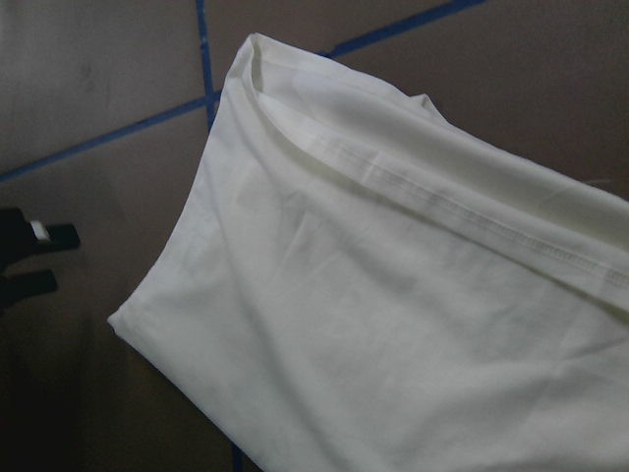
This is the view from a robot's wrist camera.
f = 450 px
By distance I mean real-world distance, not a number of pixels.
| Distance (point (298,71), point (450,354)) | 0.260m. |
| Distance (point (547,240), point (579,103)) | 0.092m. |
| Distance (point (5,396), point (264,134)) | 0.478m. |
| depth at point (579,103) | 0.296m. |
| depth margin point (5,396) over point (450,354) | 0.245m. |
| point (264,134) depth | 0.404m. |
